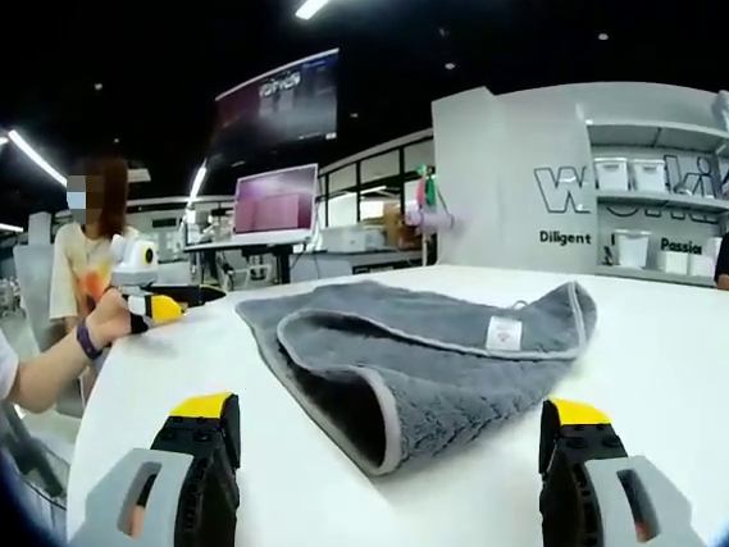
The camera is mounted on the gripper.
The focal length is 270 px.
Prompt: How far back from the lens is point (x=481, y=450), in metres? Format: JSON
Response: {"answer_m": 0.12}

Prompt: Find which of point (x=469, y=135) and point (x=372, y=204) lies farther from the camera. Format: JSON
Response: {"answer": "point (x=372, y=204)"}

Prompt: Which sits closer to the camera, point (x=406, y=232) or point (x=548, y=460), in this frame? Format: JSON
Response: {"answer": "point (x=548, y=460)"}

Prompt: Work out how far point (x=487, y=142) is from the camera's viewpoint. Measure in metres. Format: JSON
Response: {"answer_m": 2.40}

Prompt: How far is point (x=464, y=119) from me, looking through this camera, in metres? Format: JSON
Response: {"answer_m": 2.51}

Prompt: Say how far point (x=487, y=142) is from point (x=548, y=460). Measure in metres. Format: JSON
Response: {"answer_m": 3.00}

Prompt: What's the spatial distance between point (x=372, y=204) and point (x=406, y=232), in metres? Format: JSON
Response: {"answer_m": 1.88}

